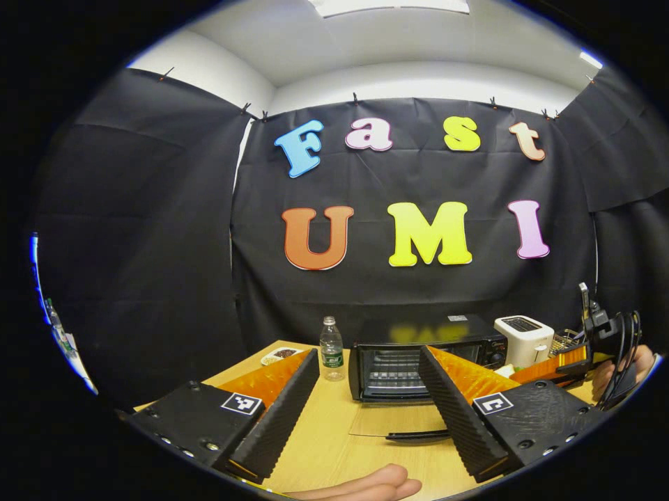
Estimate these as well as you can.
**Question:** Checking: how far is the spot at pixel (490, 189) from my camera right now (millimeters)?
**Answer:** 744 millimeters

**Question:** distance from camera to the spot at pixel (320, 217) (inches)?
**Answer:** 36.5 inches

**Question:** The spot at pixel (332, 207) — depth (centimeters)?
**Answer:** 92.2 centimeters

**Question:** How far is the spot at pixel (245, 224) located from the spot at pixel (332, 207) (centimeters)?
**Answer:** 42.3 centimeters

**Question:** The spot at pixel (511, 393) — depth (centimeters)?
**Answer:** 4.9 centimeters

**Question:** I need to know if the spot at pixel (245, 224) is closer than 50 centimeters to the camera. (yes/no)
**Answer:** No

